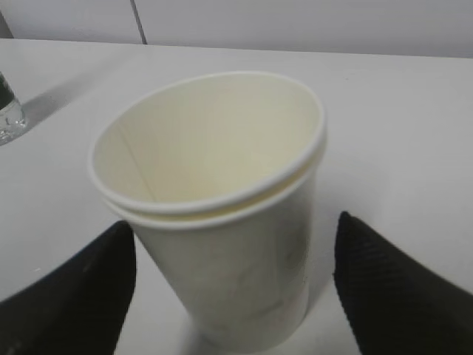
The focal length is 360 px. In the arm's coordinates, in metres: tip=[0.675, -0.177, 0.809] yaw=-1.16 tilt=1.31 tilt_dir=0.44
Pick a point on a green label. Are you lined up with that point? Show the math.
Green label: at (7, 95)
Where the gripper would land if it went straight down: (250, 320)
Error right in the picture ≈ -0.198 m
Error up in the picture ≈ 0.211 m
Picture right, in the arm's axes = (cos(yaw), sin(yaw)) = (cos(-1.16), sin(-1.16)) = (0.399, -0.917)
Picture up, in the arm's axes = (-sin(yaw), cos(yaw)) = (0.917, 0.399)
Move = error right × picture right + error up × picture up = -0.198 × (0.399, -0.917) + 0.211 × (0.917, 0.399) = (0.114, 0.266) m
Goal = tip + move = (0.675, -0.177) + (0.114, 0.266) = (0.789, 0.089) m
Length of the move = √(0.114² + 0.266²) = 0.289 m
Lined up (within 0.02 m)? 0.289 ≥ 0.02, so no
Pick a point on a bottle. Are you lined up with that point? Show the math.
Bottle: at (13, 122)
Where the gripper would land if it went straight down: (250, 320)
Error right in the picture ≈ -0.202 m
Error up in the picture ≈ 0.203 m
Picture right, in the arm's axes = (cos(yaw), sin(yaw)) = (cos(-1.16), sin(-1.16)) = (0.399, -0.917)
Picture up, in the arm's axes = (-sin(yaw), cos(yaw)) = (0.917, 0.399)
Move = error right × picture right + error up × picture up = -0.202 × (0.399, -0.917) + 0.203 × (0.917, 0.399) = (0.106, 0.266) m
Goal = tip + move = (0.675, -0.177) + (0.106, 0.266) = (0.781, 0.089) m
Length of the move = √(0.106² + 0.266²) = 0.286 m
Lined up (within 0.02 m)? 0.286 ≥ 0.02, so no
